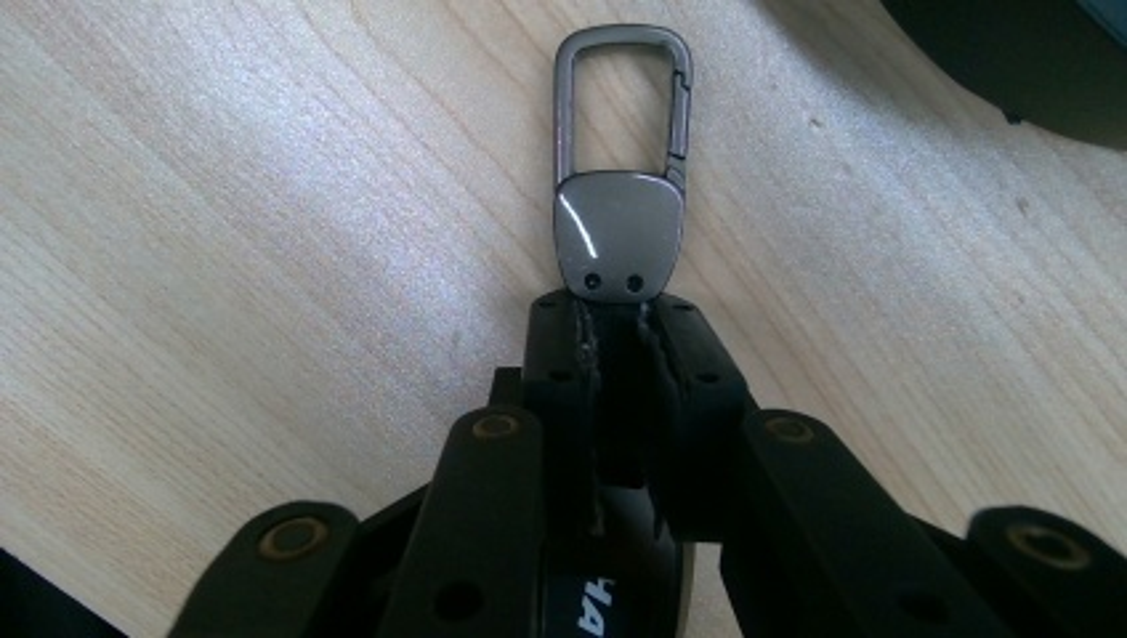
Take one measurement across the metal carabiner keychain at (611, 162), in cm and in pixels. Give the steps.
True size ~ 2.1 cm
Endpoints: (557, 162), (685, 164)
Size in pixels = sqrt((685 - 557)**2 + (164 - 162)**2) = 128 px
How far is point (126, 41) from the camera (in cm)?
9.4
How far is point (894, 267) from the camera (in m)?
0.104
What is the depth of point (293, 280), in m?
0.105
